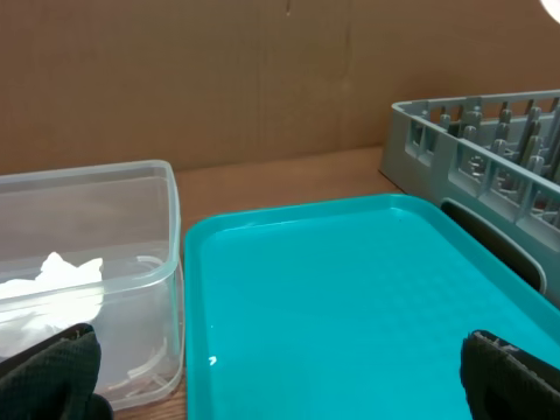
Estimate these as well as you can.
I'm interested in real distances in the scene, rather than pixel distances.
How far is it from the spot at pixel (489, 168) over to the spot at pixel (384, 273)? 0.156 m
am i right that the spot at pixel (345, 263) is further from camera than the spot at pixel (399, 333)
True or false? true
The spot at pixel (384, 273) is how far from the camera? 0.377 m
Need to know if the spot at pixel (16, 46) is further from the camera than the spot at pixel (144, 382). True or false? true
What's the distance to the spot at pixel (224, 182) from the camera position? 0.569 m
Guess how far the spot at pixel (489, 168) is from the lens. 0.390 m
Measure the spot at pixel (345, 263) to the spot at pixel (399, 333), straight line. 0.098 m
